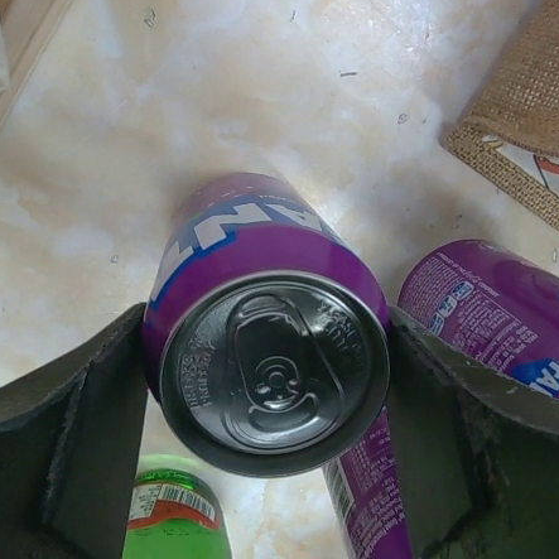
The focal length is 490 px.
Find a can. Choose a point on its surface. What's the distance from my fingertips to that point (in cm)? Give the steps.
Where the fingertips would meet: at (269, 320), depth: about 14.9 cm
Can: at (266, 316), depth: about 11.0 cm
Forward = object depth - fingertip depth = 11.0 - 14.9 = -3.9 cm
Right of the fingertips: about -0.1 cm
Down from the fingertips: about -0.6 cm
Distance = sqrt(forward^2 + right^2 + down^2) = sqrt((-3.9)^2 + (-0.1)^2 + (-0.6)^2) = 3.9 cm
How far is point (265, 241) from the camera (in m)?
0.116
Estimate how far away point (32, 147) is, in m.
0.201
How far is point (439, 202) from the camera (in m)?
0.229
